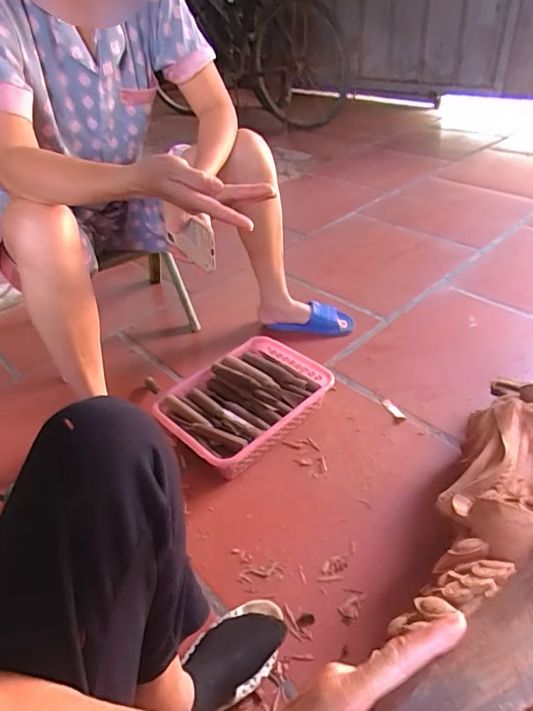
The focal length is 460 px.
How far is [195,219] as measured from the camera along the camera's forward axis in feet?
2.368

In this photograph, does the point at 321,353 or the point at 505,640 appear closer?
the point at 505,640

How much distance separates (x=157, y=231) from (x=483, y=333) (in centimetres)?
81.3

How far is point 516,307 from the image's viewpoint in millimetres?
1209

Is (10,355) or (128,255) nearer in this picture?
(128,255)

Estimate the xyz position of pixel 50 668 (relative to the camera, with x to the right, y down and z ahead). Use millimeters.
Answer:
(-159, 230, 340)

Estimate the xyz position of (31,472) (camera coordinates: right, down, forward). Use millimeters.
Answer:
(-183, 91, 359)

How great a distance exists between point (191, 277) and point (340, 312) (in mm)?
459

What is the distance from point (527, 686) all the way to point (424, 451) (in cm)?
64.8

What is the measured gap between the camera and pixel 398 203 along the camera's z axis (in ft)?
5.888

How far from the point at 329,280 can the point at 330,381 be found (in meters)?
0.498

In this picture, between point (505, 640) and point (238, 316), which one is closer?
point (505, 640)

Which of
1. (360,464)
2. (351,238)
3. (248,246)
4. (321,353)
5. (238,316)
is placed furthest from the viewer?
(351,238)

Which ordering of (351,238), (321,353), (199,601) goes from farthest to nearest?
(351,238) > (321,353) > (199,601)

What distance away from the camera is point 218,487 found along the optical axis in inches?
33.13

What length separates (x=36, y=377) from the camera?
3.754 feet

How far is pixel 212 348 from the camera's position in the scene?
1.186m

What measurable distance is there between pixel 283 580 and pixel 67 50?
85.9 cm

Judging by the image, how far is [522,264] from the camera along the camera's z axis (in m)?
1.368

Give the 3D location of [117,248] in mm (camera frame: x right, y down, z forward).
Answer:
(-330, -236, 1019)

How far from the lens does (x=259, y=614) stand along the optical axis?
0.649 metres

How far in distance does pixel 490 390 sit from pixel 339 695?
77.0cm

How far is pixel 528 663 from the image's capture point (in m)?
0.245
